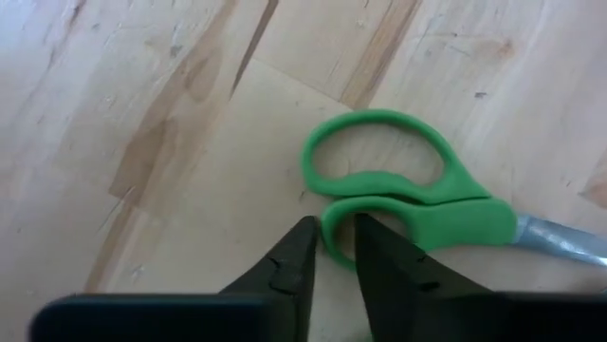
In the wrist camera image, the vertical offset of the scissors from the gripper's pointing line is 8 mm up.
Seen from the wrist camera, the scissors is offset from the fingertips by 38 mm right.
